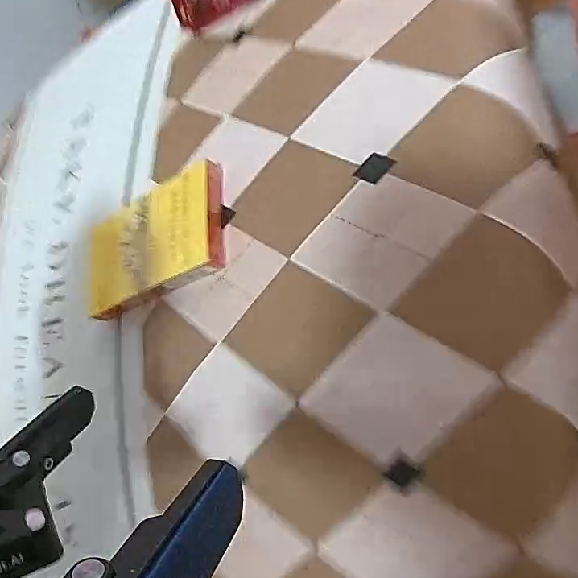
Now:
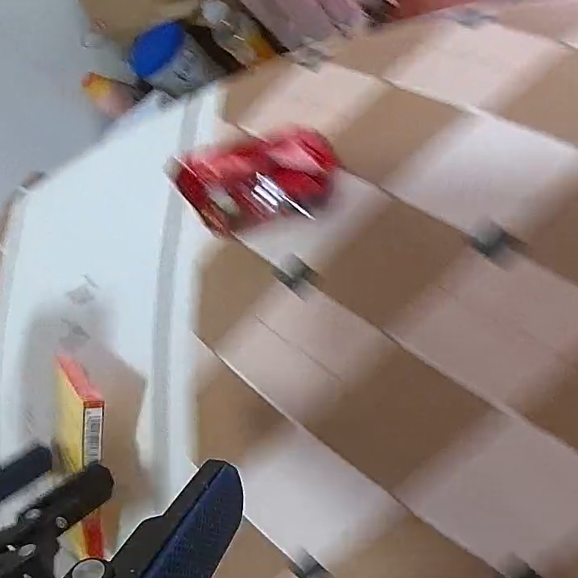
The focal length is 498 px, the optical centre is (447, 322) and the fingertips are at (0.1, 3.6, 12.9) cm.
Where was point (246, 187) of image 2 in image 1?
out of view
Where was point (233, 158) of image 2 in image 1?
out of view
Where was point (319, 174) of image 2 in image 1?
out of view
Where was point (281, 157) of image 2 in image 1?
out of view
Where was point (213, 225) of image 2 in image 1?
[185, 18]
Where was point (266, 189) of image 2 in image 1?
out of view
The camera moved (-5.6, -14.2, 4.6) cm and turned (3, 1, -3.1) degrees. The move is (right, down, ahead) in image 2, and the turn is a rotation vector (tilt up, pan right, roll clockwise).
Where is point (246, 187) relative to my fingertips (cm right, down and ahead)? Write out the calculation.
Match in image 1: out of view, so can't triangulate
Estimated depth: about 18.0 cm
Right of the camera: about -8.0 cm
Down from the camera: about -5.3 cm
From the fingertips = (right, down, depth) - fingertips = (-8.0, -5.3, 18.0) - (0.1, 3.6, 12.9) = (-8.1, -8.9, 5.1) cm
If I closed now, would that point be between the fingertips? no
